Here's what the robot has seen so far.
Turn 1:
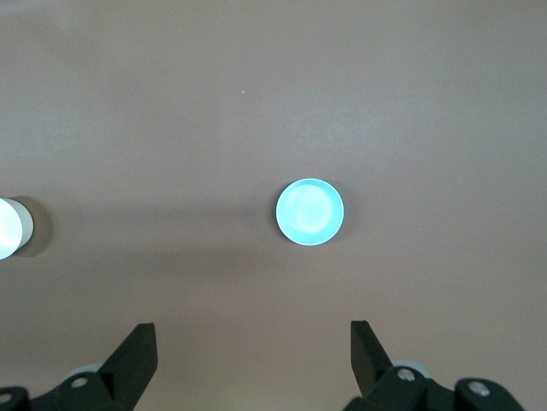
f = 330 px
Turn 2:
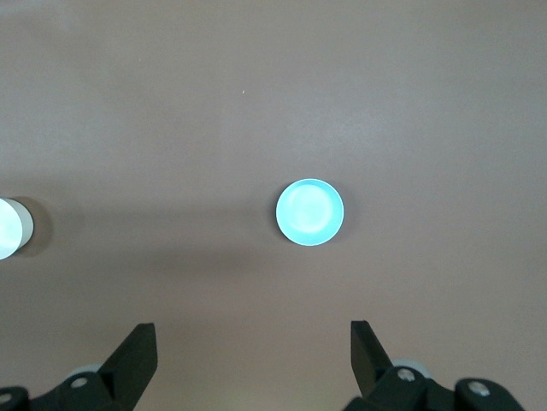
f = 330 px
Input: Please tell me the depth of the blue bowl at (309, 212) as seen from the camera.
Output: Approx. 0.623 m
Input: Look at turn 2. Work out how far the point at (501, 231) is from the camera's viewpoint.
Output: Approx. 0.625 m
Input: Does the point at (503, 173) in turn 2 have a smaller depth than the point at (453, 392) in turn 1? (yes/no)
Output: No
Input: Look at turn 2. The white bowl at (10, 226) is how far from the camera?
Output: Approx. 0.594 m
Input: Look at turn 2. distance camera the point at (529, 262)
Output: Approx. 0.631 m
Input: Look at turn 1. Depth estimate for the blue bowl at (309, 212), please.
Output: Approx. 0.623 m
